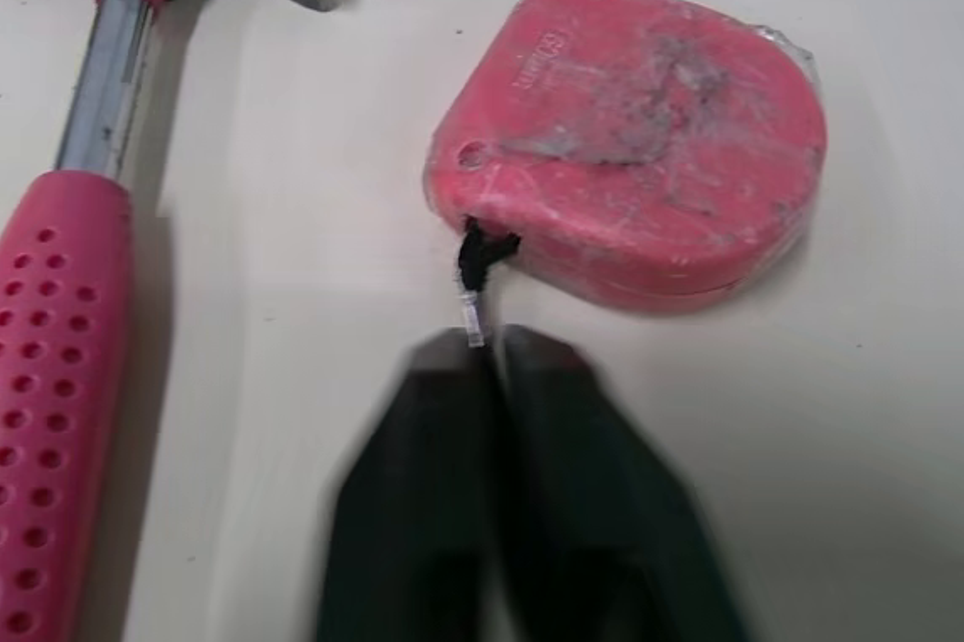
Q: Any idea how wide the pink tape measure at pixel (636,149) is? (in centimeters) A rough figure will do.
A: 6
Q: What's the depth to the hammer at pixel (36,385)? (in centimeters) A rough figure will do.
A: 9
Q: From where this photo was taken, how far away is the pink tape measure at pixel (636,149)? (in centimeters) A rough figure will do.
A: 10
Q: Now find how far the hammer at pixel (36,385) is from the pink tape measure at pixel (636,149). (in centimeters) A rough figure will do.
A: 9
